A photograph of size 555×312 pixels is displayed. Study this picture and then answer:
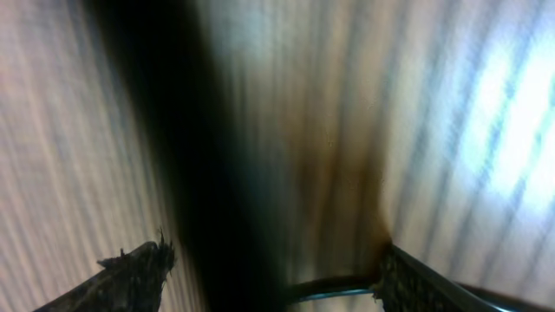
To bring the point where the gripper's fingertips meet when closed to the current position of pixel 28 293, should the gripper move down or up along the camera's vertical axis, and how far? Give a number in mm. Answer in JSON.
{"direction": "down", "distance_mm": 37}

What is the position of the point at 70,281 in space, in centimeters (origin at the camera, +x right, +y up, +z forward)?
(-9.8, -6.1, 13.4)

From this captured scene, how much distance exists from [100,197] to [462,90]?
127 mm

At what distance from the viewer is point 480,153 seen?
7.8 cm

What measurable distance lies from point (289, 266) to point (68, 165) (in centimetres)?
9.2

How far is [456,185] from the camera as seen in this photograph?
0.271 feet

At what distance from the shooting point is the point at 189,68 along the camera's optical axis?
83mm

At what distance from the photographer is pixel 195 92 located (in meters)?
0.086

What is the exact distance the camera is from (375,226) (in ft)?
0.304

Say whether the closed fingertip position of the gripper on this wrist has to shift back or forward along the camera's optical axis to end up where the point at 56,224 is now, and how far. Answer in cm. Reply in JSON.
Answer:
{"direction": "forward", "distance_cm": 2.5}

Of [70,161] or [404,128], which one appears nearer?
[404,128]

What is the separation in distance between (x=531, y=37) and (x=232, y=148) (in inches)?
3.24

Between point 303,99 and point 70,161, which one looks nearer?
point 303,99

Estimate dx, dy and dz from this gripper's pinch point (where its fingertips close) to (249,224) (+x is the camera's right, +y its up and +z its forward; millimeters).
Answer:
(-9, 10, 7)

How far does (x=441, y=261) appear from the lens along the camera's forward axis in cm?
9.3

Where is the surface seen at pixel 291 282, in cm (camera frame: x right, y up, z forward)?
(0.7, -5.0, 10.9)

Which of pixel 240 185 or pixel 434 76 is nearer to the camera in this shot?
pixel 434 76

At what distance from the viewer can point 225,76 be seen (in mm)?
82

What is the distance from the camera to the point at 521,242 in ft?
0.281

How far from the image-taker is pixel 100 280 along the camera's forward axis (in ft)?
0.211

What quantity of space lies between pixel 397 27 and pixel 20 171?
0.144 meters

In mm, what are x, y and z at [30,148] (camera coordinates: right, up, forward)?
(-93, 2, 106)

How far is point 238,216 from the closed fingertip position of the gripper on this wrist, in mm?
19

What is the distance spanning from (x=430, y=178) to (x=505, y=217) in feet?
0.085

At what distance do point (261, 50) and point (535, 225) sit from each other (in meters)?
0.096
